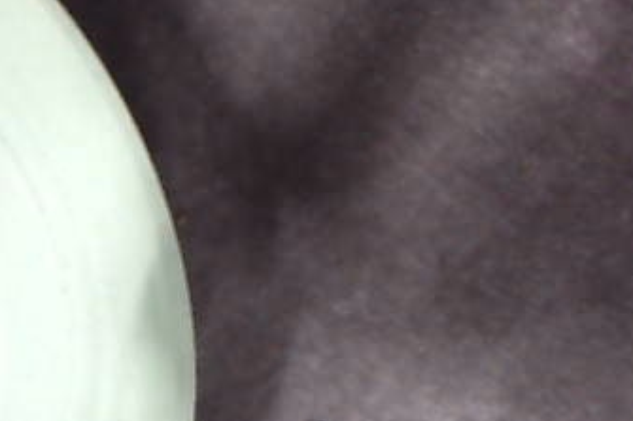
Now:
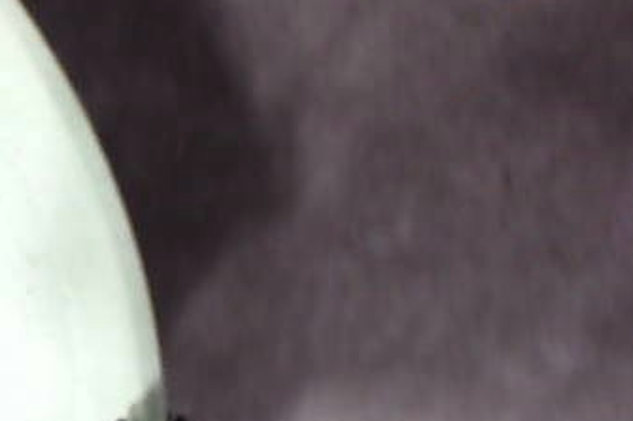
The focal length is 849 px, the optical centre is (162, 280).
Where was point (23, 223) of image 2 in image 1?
[67, 289]
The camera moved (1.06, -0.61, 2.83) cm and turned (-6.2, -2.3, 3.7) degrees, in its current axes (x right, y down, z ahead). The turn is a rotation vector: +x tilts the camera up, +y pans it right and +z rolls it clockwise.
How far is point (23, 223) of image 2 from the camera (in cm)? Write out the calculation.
Match in image 1: (67, 289)
Lens distortion: small
Without the rotation = (67, 289) rotated by (6.2, 2.3, -3.7) degrees = (99, 202)
Parallax in x = 99 − 23 = 76 px
Pixels from centre = 99 − 162 = -63 px
Depth = (focal length × move right − pixels from centre × move ahead) / parallax = (849 × 1.06 − (-63) × 2.83) / 76 = (899.94 − (-178.29)) / 76 = 1078.23 / 76 = 14.2 cm
